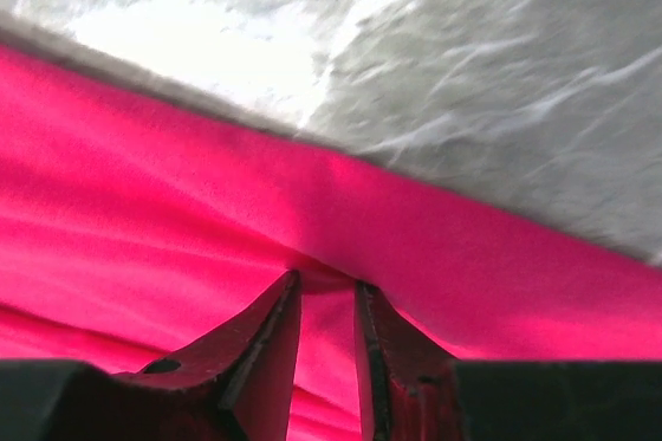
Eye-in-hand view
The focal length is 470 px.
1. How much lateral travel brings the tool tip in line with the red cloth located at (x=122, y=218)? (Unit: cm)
6.3 left
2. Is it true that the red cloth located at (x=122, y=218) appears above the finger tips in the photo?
yes
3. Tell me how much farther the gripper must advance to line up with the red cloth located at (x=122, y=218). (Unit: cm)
1.2
